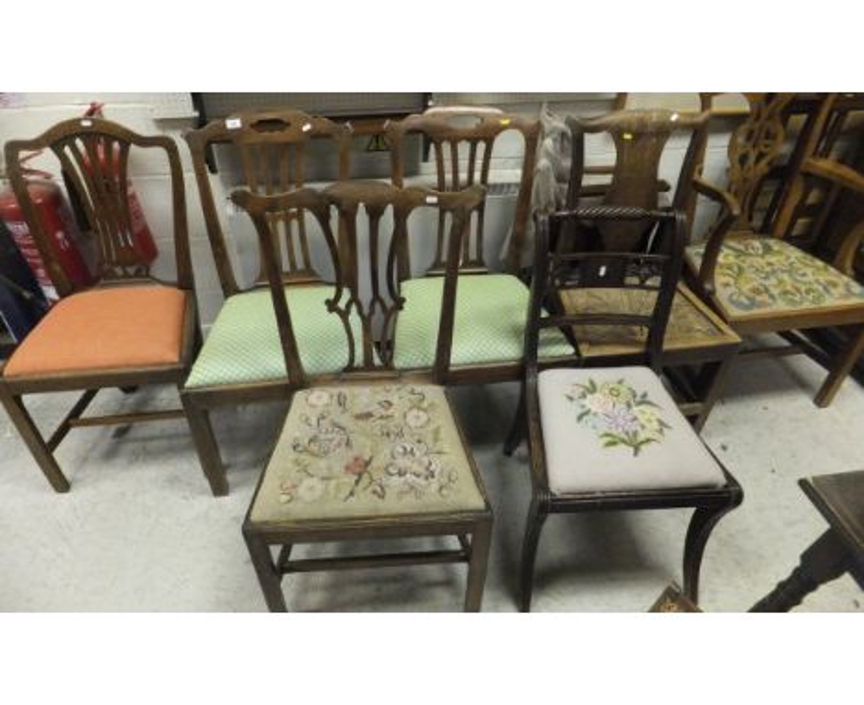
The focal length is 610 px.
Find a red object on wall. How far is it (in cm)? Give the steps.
Location: (132, 196)
Edges: (91, 104), (152, 261)
Apparent span = sqrt((152 - 91)^2 + (261 - 104)^2) = 168 px
True span: about 54.1 cm
Depth = focal length * true span / apparent span = 610 * 54.1 / 168 = 196.4 cm
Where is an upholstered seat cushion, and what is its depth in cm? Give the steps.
Location: (366, 456)
Edges: (266, 467), (462, 447)
Apparent span = sqrt((462 - 266)^2 + (467 - 447)^2) = 197 px
True span: about 42.0 cm
Depth = focal length * true span / apparent span = 610 * 42.0 / 197 = 130.1 cm
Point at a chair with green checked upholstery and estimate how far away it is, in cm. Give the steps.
Location: (252, 307)
Edges: (226, 491), (285, 111)
Apparent span = sqrt((285 - 226)^2 + (491 - 111)^2) = 385 px
True span: about 100.1 cm
Depth = focal length * true span / apparent span = 610 * 100.1 / 385 = 158.6 cm
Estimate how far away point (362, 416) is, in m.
1.386
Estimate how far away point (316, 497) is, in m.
1.223
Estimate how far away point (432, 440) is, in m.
1.336
